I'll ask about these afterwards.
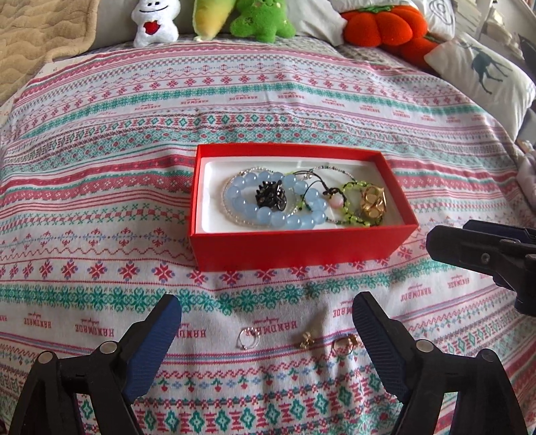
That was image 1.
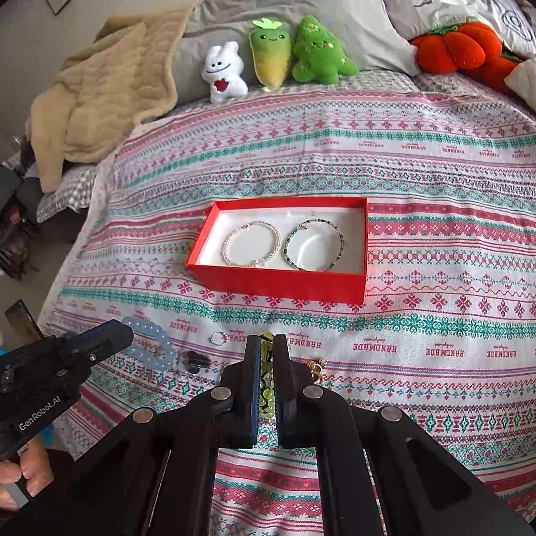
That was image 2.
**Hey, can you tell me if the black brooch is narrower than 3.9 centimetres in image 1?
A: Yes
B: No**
A

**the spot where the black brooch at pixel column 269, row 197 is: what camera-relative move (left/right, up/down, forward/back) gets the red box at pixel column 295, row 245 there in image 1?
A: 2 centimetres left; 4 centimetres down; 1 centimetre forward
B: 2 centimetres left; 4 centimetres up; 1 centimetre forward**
B

